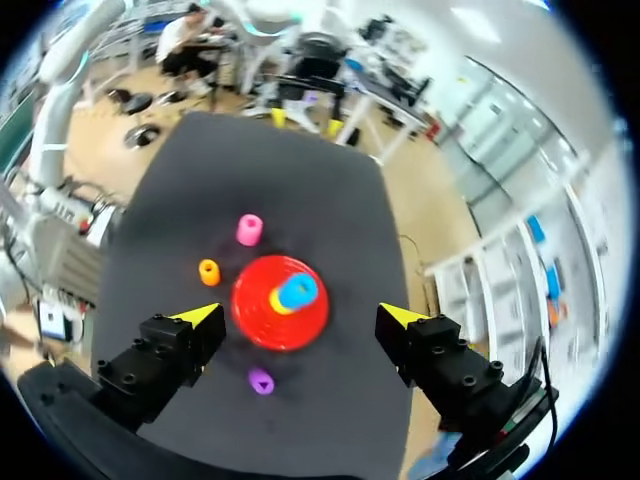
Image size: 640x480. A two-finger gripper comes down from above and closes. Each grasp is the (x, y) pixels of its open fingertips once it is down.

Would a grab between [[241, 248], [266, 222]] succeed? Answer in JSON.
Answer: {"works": true}

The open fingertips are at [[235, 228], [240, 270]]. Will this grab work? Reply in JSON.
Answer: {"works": false, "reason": "slips"}

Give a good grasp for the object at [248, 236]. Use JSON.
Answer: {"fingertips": [[233, 228], [264, 235]]}

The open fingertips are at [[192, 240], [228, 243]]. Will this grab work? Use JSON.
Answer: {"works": false, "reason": "misses"}

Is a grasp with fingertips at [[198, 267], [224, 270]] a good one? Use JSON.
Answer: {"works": true}

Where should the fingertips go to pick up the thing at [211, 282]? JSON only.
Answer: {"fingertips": [[196, 279], [224, 271]]}

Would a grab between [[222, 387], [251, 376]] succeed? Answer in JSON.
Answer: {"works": false, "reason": "finger_hits_object"}

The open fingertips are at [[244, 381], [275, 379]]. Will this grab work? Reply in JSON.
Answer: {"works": true}

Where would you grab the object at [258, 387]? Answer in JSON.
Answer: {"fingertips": [[247, 388], [274, 374]]}

